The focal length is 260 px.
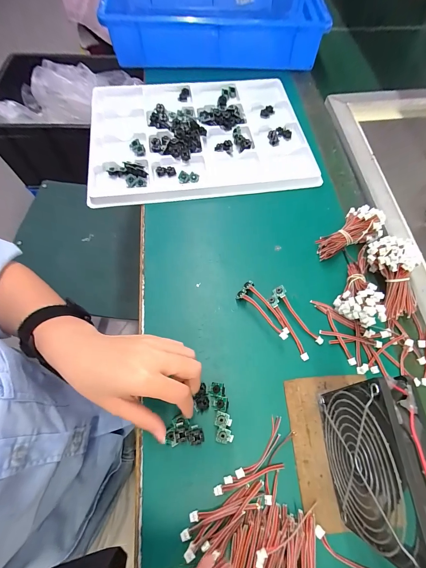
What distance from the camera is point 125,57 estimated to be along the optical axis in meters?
0.585

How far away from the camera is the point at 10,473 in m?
0.206

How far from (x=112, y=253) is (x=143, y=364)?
584mm

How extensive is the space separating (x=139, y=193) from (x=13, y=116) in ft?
2.621

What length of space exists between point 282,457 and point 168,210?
0.368 m

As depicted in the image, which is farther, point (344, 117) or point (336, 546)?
point (344, 117)

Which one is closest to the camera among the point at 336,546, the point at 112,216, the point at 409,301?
the point at 336,546

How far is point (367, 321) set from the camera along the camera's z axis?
0.268 metres

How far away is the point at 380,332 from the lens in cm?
29.5

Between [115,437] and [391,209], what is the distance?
0.537 m

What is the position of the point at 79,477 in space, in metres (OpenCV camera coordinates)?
(-0.173, 0.259, 0.318)

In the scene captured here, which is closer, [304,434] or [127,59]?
[304,434]

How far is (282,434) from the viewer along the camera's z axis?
248mm

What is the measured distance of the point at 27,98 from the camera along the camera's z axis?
3.693 feet

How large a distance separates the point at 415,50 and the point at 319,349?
3.318 ft

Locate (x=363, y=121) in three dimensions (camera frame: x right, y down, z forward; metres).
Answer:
(0.305, -0.310, 0.542)

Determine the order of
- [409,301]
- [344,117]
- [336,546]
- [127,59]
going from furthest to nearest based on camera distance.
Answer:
[127,59], [344,117], [409,301], [336,546]

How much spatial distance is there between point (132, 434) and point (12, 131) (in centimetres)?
99.7

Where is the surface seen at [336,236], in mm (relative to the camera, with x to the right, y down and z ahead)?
(174, -59, 357)

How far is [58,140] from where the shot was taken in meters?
0.908

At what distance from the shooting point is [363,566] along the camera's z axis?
0.619 ft

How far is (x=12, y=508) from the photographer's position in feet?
0.688
